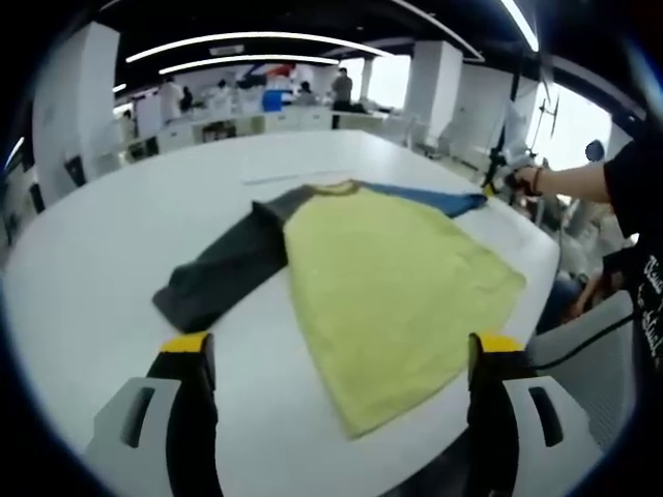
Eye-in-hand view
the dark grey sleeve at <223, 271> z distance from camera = 0.251 m
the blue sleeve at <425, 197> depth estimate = 0.494 m
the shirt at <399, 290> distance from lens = 0.265 m
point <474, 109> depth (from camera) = 3.518 m
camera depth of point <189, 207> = 0.374 m
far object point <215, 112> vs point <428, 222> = Point <215, 112>
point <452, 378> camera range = 0.174 m
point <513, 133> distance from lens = 0.612 m
